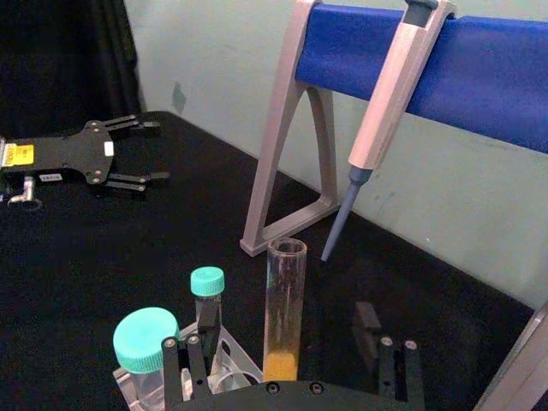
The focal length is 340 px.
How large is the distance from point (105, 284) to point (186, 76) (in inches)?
20.09

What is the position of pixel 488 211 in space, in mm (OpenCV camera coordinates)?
(231, 7, 358)

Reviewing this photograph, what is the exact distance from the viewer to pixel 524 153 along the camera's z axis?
315 mm

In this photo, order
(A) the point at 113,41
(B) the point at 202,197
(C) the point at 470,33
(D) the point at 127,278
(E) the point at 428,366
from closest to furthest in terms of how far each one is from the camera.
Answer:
(C) the point at 470,33
(E) the point at 428,366
(D) the point at 127,278
(B) the point at 202,197
(A) the point at 113,41

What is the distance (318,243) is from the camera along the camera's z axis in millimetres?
435

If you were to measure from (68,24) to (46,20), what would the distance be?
0.044 meters

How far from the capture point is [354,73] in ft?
0.920

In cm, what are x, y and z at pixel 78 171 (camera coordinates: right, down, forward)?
(-18.7, -3.3, 32.4)

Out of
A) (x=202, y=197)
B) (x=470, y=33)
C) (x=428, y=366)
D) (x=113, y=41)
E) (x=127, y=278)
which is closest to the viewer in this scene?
(x=470, y=33)

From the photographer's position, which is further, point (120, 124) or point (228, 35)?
point (228, 35)

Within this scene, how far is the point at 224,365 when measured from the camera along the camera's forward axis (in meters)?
0.246

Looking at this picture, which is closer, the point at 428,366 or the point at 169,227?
the point at 428,366

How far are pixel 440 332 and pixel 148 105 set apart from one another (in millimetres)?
873

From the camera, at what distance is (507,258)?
1.179ft

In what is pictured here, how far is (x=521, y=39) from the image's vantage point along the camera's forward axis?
0.649ft

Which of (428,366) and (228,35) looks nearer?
(428,366)

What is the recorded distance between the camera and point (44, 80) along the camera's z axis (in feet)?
2.550

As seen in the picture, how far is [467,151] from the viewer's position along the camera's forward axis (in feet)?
1.156

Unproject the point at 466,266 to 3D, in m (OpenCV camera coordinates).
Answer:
(0.231, 0.073, 0.398)

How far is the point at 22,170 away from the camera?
12.18 inches

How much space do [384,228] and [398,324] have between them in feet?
0.531

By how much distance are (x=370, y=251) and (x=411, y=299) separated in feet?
0.266

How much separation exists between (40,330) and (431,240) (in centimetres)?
43.8
